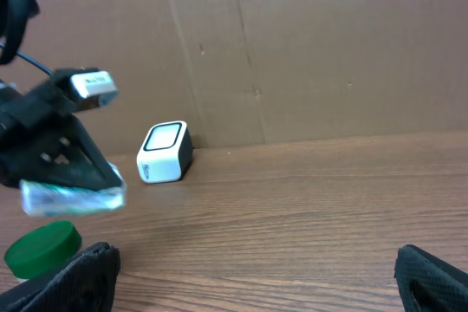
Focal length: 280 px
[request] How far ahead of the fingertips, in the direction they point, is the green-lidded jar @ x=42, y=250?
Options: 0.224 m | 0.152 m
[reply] 0.152 m
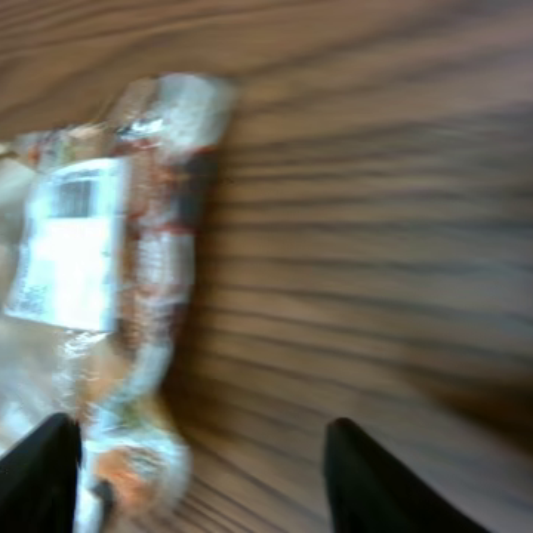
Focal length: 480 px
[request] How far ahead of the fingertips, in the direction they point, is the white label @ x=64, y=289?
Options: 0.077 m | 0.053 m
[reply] 0.053 m
